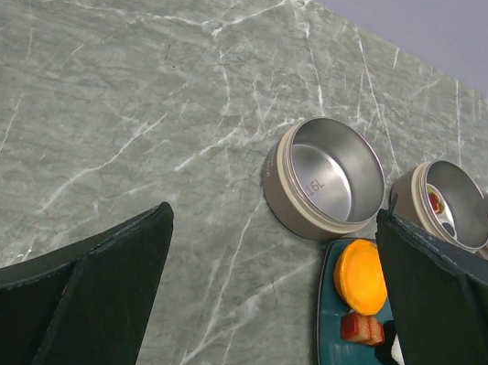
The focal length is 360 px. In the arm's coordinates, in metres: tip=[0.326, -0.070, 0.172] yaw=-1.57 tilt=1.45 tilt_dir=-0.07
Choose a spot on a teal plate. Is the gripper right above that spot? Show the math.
Teal plate: pixel (341, 359)
Spot straight below the gripper: (171, 291)
Offset right in the image ≈ 0.144 m
Offset up in the image ≈ -0.040 m
Image right, in the arm's axes = (cos(yaw), sin(yaw)) = (cos(-1.57), sin(-1.57)) = (0.001, -1.000)
Image up, in the arm's axes = (-sin(yaw), cos(yaw)) = (1.000, 0.001)
Move = offset right × image right + offset up × image up = 0.144 × (0.001, -1.000) + (-0.040) × (1.000, 0.001) = (-0.040, -0.144) m
New position = tip + move = (0.326, -0.070) + (-0.040, -0.144) = (0.286, -0.214) m
Distance to move = √((-0.040)² + (-0.144)²) = 0.149 m
Lined up (within 0.02 m)? 0.149 ≥ 0.02, so no
